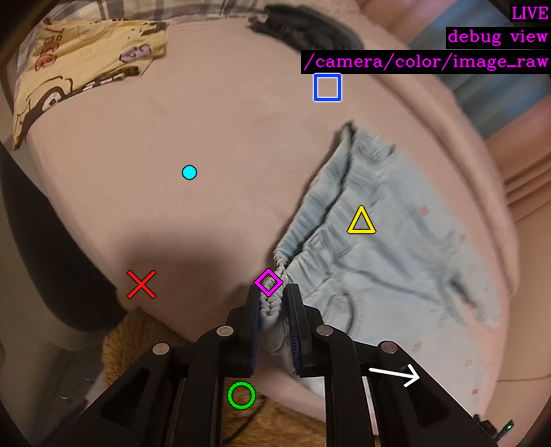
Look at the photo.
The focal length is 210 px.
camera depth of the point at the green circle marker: 4.4 inches.
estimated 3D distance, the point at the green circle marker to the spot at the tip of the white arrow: 4.5 inches.
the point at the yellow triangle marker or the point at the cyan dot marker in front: The point at the cyan dot marker.
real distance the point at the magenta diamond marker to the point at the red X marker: 3.1 inches.
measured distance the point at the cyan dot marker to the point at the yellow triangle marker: 5.7 inches.
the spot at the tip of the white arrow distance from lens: 1.8 inches.
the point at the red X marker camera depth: 4.2 inches.
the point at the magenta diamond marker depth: 5.0 inches.
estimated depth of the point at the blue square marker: 10.0 inches.
